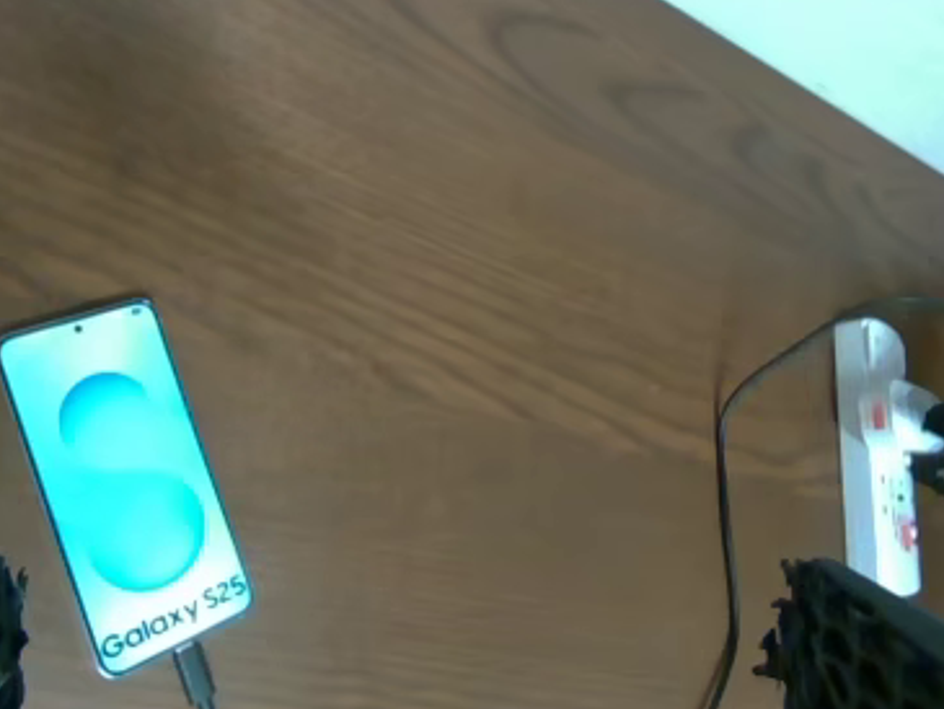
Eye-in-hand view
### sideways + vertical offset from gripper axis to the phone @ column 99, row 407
left: 12.6cm / down: 12.1cm

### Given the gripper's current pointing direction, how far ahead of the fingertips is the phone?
approx. 22.9cm

